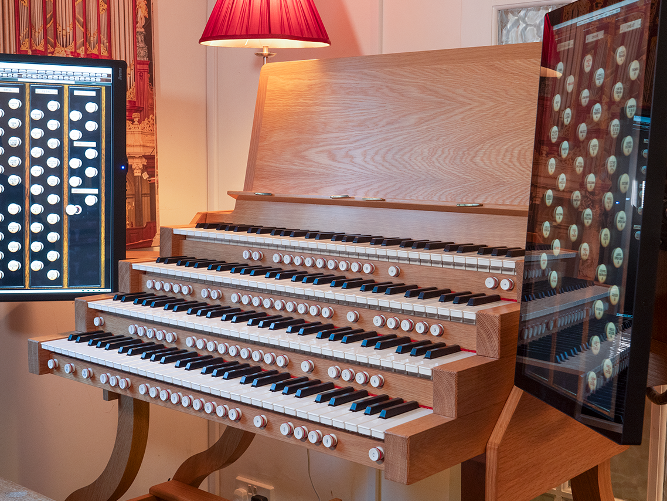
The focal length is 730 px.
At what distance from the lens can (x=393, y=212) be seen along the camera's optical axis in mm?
2035

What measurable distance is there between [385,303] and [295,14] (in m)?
1.18

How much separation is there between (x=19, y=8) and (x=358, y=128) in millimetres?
1304

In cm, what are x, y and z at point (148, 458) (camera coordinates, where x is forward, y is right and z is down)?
(315, -80, 90)

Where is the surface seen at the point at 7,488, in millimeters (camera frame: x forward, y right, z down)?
(1517, -679, 495)

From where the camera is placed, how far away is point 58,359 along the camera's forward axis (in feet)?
6.60

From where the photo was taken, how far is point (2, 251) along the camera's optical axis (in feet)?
7.40

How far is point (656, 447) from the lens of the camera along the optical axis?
218 centimetres

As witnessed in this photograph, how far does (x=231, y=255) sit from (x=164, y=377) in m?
0.54

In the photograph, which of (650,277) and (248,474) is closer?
(650,277)

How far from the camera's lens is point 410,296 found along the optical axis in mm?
1682

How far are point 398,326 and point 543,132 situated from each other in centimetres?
53

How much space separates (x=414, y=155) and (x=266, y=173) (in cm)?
54

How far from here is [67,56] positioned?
2.64 m

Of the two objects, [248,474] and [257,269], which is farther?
[248,474]

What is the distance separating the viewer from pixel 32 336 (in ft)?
8.86

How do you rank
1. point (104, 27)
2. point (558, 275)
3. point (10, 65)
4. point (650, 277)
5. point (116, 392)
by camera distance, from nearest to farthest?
1. point (650, 277)
2. point (558, 275)
3. point (116, 392)
4. point (10, 65)
5. point (104, 27)

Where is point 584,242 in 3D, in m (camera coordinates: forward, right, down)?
(1.27, 0.43, -0.01)

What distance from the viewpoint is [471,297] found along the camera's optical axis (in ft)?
5.34

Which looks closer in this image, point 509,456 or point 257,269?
point 509,456

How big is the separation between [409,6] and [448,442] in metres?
1.77

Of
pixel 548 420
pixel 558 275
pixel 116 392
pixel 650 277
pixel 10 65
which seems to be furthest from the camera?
pixel 10 65

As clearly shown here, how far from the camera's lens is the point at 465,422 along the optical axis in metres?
1.40
